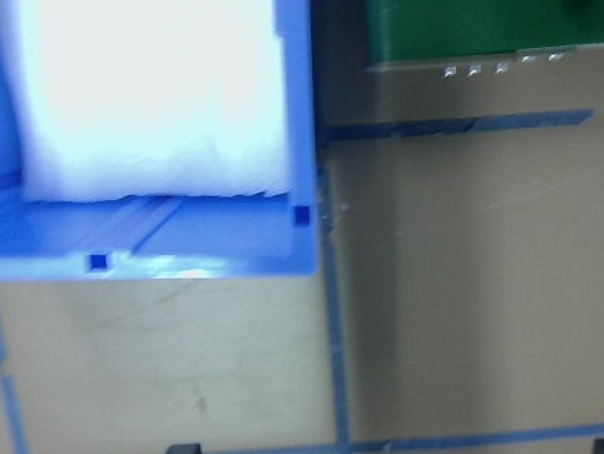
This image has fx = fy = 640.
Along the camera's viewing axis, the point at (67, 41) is 38.9 cm out.
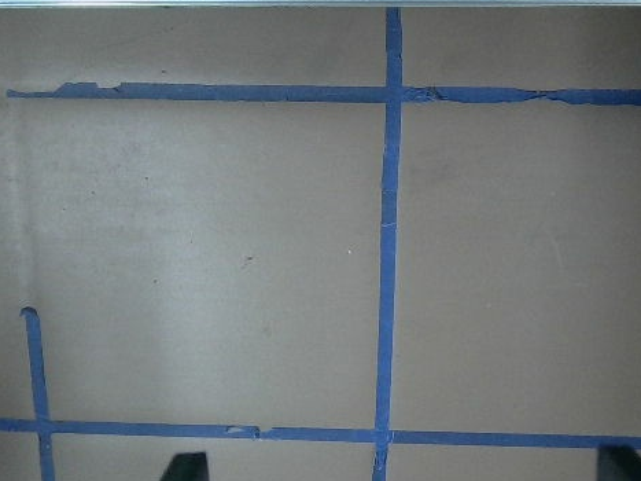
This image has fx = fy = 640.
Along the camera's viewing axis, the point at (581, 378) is 44.0 cm out.
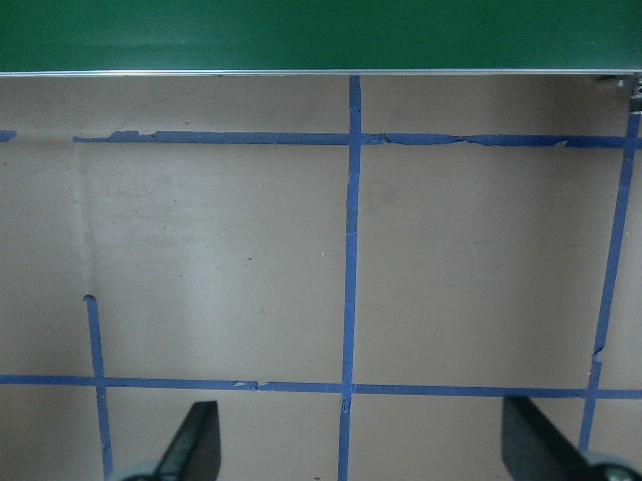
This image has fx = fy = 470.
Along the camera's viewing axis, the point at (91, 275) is 44.2 cm out.
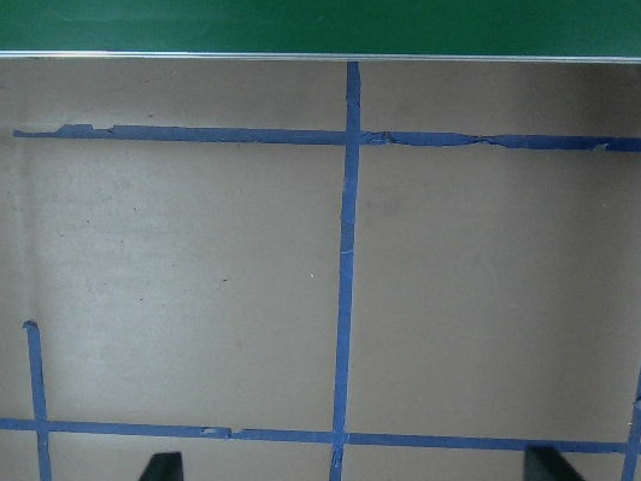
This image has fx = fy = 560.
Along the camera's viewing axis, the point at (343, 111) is 40.8 cm out.
